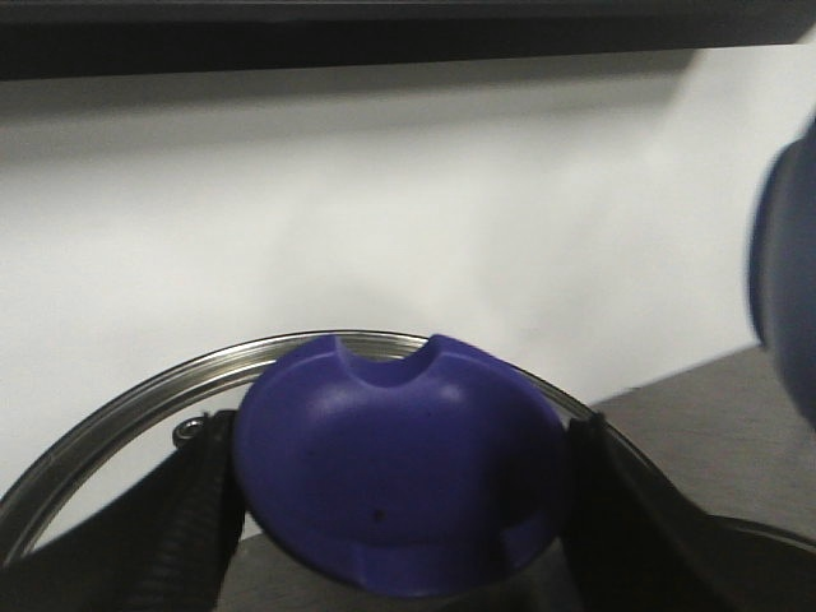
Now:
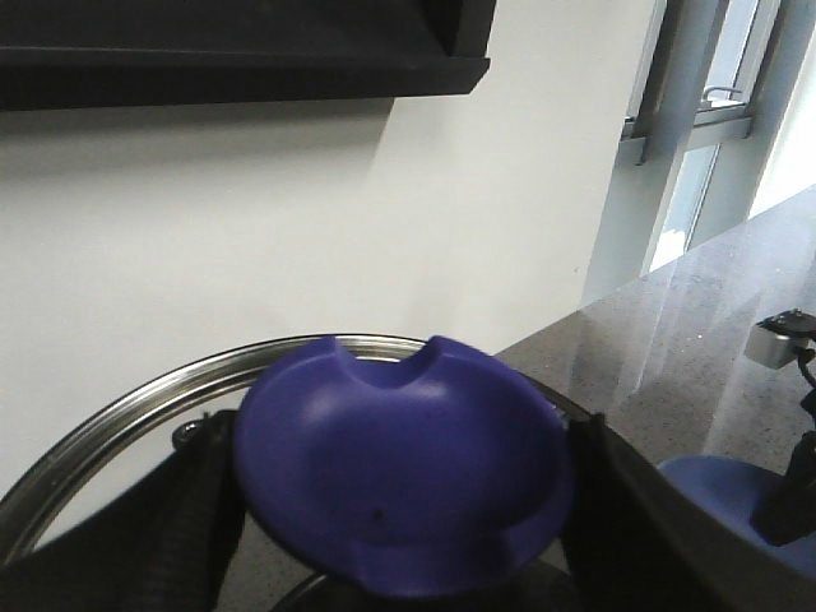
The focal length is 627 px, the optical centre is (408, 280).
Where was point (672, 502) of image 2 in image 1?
on the gripper
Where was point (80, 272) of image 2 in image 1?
[382, 223]
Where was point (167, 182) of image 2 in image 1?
[459, 142]
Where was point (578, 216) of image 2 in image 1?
out of view
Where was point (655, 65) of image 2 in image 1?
out of view
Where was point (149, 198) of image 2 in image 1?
[443, 157]
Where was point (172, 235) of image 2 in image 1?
[457, 193]
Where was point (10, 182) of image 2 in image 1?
[339, 139]
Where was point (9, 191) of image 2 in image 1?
[337, 147]
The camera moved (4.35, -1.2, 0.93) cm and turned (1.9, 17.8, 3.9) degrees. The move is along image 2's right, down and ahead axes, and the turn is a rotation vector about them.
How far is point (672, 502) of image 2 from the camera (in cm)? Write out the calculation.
Match in image 1: it moves with the camera, so can't triangulate
Estimated depth ≈ 8.2 cm
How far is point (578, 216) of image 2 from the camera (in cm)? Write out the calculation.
Match in image 1: out of view, so can't triangulate
Estimated depth ≈ 73.3 cm
